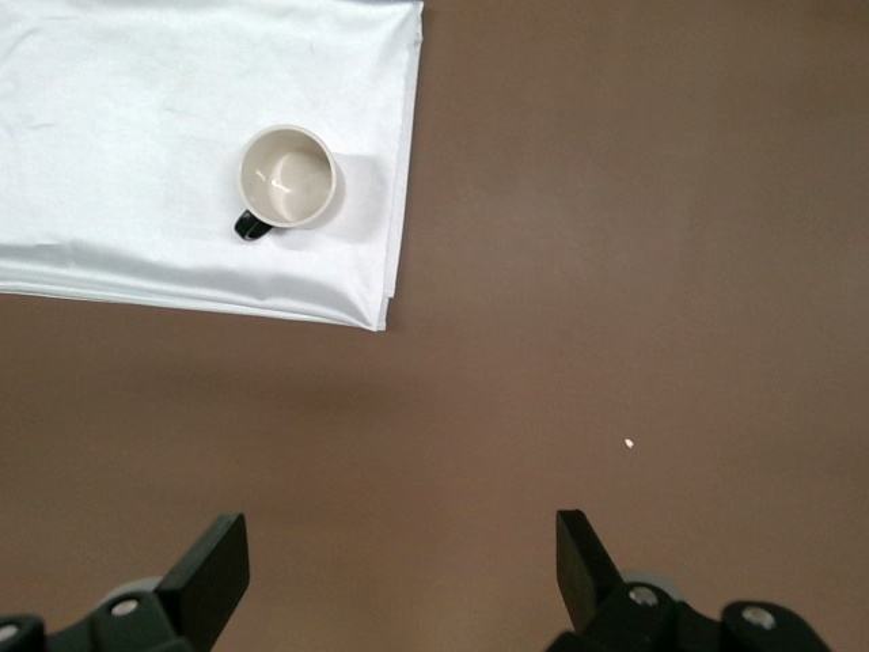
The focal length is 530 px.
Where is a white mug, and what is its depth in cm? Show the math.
Location: (288, 170)
Edge pixels: (237, 181), (336, 186)
Size in pixels = √((336 - 237)² + (186 - 181)²) = 99 px
Real size ≈ 10.3 cm
Depth = focal length × real size / size in pixels = 530 × 10.3 / 99 = 55.1 cm
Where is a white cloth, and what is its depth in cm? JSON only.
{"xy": [133, 102], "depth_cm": 56.4}
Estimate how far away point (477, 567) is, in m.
0.629
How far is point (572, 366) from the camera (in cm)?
60.2
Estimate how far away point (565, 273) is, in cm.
59.0
